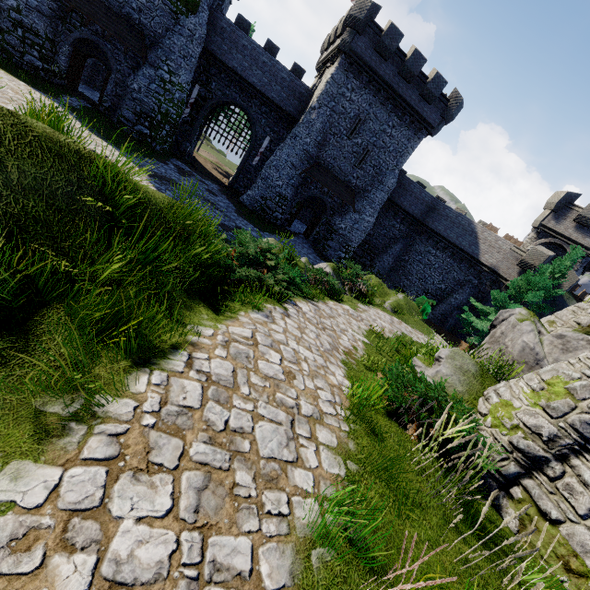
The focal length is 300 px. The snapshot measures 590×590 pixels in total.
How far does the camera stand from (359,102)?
2447 centimetres

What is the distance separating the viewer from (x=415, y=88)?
24.0 metres

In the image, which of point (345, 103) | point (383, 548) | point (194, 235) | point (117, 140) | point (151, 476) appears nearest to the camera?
point (151, 476)

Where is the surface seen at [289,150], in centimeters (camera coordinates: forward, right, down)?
(2514, -51, -1230)

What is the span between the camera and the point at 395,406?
17.5ft

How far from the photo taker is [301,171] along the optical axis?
26047mm

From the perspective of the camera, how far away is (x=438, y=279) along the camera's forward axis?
2962 cm

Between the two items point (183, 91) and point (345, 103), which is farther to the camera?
point (345, 103)

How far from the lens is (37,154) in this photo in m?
3.43

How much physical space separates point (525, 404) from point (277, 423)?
15.7ft

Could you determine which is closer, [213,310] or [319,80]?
[213,310]

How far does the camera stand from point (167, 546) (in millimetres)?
2006

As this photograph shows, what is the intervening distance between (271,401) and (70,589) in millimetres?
2209

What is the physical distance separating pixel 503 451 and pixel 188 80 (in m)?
28.6

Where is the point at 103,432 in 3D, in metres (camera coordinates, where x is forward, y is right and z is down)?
(2.33, -1.51, 1.09)

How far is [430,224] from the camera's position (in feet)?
99.6

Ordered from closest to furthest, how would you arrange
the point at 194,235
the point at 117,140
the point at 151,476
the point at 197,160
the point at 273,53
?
the point at 151,476
the point at 194,235
the point at 117,140
the point at 273,53
the point at 197,160

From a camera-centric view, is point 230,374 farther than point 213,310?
No

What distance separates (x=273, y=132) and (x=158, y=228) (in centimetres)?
2666

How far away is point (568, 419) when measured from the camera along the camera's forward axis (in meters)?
4.83

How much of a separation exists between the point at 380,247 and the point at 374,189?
7136 millimetres

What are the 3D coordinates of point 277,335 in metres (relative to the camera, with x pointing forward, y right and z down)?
(5.18, -0.32, 0.70)

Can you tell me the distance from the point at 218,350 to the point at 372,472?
2446 millimetres
